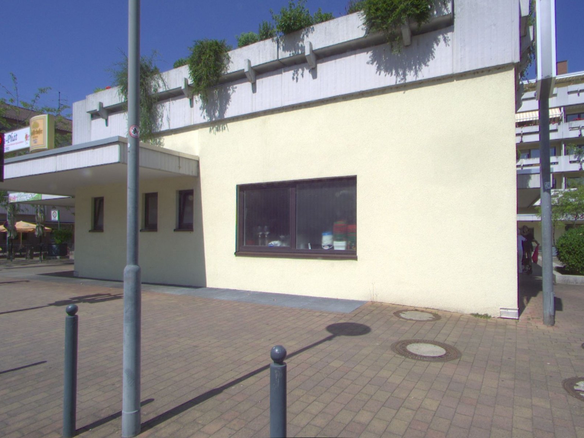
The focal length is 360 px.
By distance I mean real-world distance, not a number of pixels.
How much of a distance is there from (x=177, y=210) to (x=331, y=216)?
4.32m

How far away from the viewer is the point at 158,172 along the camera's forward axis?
8706 millimetres

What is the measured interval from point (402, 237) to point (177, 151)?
17.6 ft

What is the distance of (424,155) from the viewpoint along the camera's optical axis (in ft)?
20.5

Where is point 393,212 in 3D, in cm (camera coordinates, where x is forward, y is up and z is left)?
(647, 11, -186)

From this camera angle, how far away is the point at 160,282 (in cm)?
954

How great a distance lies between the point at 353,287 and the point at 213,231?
3.70 metres

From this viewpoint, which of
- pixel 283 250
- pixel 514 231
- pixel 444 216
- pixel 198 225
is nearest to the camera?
pixel 514 231

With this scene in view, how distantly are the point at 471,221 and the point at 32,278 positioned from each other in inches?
457

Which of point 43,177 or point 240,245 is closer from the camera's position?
point 240,245

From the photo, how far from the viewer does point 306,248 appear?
793 cm

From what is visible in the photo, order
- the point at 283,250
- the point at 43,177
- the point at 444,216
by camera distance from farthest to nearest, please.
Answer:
the point at 43,177 > the point at 283,250 > the point at 444,216

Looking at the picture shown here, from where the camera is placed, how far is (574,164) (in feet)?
94.5

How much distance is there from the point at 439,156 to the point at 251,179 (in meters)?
4.01

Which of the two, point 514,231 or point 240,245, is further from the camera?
point 240,245

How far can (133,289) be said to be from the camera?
333 inches

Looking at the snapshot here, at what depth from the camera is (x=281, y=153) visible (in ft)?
25.4

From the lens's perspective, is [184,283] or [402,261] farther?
[184,283]

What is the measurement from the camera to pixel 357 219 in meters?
6.82

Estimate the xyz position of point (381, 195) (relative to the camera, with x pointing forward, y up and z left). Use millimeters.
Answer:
(6602, 418, -1677)

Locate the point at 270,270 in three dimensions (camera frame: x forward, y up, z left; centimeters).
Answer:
(777, -108, 45)

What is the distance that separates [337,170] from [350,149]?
1.55 feet

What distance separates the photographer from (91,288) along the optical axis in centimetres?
878
